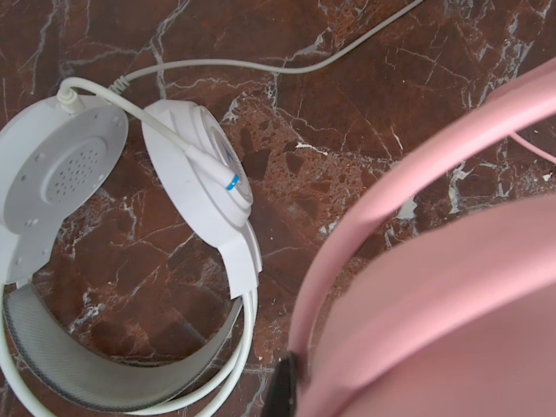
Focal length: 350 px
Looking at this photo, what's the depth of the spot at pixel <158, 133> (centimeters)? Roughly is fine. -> around 19cm
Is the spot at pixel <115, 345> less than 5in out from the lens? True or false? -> false
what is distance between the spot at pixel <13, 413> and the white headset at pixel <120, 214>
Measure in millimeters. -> around 165mm
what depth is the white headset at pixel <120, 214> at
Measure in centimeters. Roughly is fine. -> around 30cm
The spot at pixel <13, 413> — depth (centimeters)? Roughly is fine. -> around 30cm
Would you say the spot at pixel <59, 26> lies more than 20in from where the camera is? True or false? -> false
